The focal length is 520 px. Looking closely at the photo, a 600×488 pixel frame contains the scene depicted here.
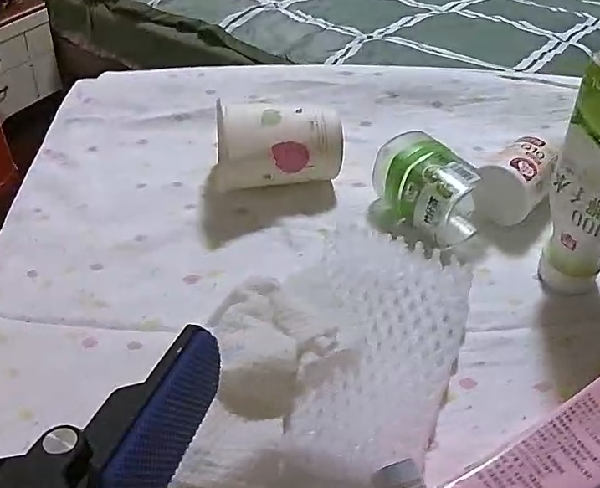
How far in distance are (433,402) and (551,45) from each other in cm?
102.9

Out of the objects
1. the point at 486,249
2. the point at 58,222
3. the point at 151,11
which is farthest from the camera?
the point at 151,11

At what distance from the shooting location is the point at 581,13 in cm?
119.2

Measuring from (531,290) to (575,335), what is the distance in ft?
0.14

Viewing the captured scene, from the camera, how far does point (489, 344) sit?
275mm

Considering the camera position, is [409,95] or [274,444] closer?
[274,444]

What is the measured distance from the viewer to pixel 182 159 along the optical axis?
413 mm

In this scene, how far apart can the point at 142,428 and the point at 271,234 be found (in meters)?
0.26

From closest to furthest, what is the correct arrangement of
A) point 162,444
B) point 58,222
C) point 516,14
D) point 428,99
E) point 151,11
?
point 162,444 → point 58,222 → point 428,99 → point 516,14 → point 151,11

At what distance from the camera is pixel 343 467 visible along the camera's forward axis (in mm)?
213

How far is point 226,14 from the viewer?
3.949 ft

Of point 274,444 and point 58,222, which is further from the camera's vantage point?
point 58,222

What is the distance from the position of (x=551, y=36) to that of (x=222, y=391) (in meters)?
1.15

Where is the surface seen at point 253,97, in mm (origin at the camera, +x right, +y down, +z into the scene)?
(-46, -133, 463)

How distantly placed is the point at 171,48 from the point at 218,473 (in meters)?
1.28

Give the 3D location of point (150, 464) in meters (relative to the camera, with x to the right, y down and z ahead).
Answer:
(-0.030, 0.042, 0.089)

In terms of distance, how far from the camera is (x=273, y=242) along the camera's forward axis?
1.125 ft

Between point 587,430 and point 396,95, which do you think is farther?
point 396,95

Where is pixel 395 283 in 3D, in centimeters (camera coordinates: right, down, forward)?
(5.7, 2.4, 30.6)

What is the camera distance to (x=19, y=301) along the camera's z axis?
30.8 centimetres

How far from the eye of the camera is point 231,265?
32.9cm

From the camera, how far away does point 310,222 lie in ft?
1.17

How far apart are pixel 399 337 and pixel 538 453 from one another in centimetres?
10.5
